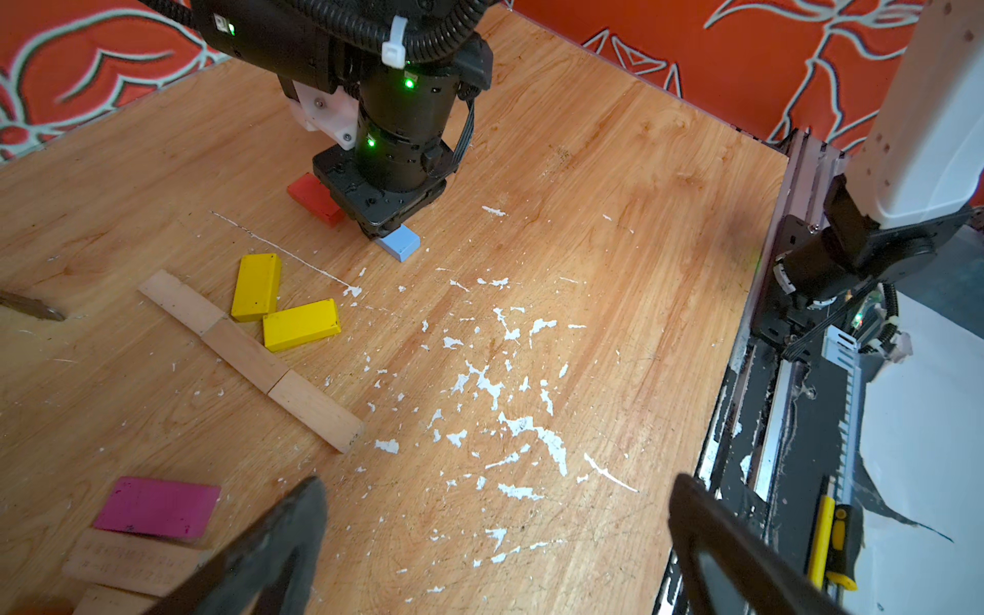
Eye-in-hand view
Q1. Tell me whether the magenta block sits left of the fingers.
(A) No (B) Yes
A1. (B)

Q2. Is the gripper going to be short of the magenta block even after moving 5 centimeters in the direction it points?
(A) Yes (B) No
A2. (A)

